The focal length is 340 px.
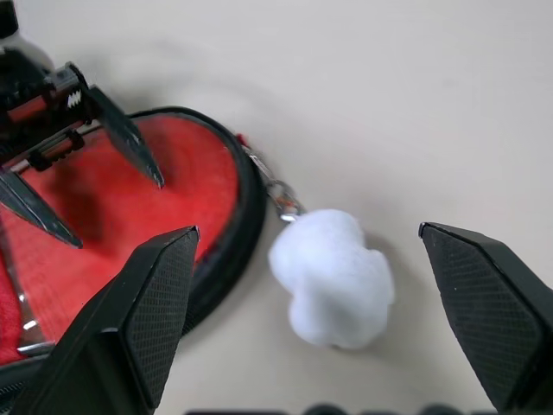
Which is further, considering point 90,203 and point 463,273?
point 90,203

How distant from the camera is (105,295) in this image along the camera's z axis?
2.59 inches

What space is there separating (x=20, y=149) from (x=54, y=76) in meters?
0.045

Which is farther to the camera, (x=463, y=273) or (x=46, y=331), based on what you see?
(x=46, y=331)

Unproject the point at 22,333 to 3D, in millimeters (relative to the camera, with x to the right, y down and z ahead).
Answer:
(-139, 70, 188)

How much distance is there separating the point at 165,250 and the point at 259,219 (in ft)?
0.429

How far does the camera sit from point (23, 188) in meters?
0.173

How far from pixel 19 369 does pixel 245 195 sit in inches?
5.79

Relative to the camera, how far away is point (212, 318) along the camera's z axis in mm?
188

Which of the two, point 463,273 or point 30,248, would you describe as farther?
point 30,248

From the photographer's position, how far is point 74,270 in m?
0.198

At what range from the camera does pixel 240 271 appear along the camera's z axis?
0.197 metres

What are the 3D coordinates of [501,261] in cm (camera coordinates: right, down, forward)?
(4.9, 1.2, 7.2)

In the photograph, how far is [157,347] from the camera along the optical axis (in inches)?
2.81

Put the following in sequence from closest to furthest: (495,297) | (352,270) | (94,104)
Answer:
(495,297)
(352,270)
(94,104)

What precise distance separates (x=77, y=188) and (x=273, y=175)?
0.128 metres

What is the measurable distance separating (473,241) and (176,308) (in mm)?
73

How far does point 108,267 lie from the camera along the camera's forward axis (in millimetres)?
196

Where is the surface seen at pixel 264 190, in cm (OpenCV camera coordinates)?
(-0.5, -1.1, 22.3)

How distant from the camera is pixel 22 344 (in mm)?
184

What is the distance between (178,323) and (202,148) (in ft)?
0.522

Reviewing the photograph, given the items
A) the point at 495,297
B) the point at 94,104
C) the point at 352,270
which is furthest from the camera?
the point at 94,104

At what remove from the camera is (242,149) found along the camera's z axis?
0.739 ft
